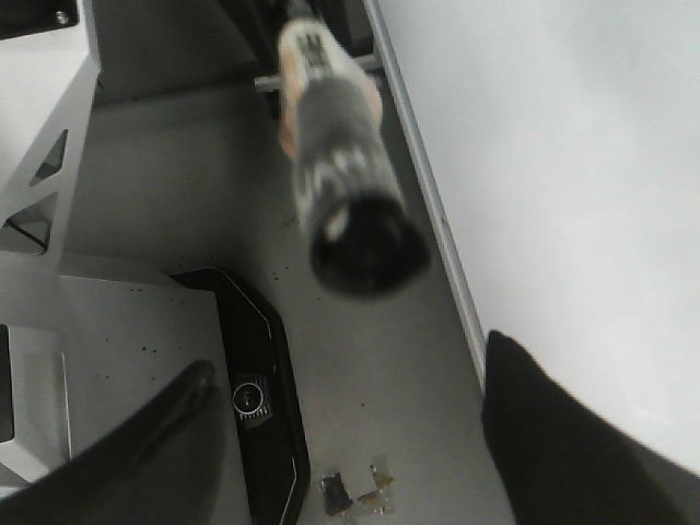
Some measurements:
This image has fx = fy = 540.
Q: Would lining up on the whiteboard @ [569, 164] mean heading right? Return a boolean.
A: true
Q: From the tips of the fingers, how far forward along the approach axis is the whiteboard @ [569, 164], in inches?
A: Looks like 10.3 in.
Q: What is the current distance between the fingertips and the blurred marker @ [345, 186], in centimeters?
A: Roughly 4.7 cm.
